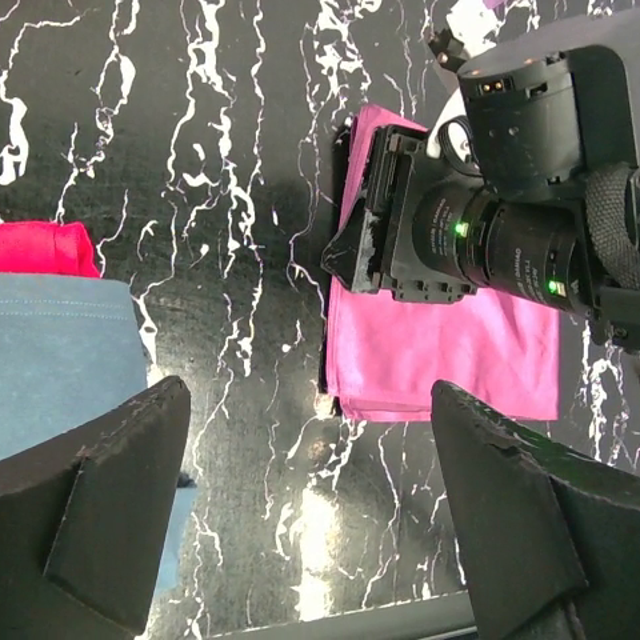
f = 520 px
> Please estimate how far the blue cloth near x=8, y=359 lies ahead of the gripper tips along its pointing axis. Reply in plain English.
The forward offset of the blue cloth near x=8, y=359 from the gripper's fingertips along the tool axis is 6.5 centimeters.
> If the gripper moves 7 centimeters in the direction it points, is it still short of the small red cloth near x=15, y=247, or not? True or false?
True.
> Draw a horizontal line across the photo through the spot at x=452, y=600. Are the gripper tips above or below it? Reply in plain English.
The gripper tips appear above the spot at x=452, y=600 in the photo.
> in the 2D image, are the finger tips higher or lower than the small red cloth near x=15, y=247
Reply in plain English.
The finger tips are lower in the 2D image.
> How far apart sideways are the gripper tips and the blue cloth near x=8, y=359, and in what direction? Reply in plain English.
For the fingers to line up with the blue cloth near x=8, y=359, the hand should shift 14.8 centimeters left.
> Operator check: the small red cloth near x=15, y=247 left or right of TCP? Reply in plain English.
With respect to the fingers, the small red cloth near x=15, y=247 is located on the left.
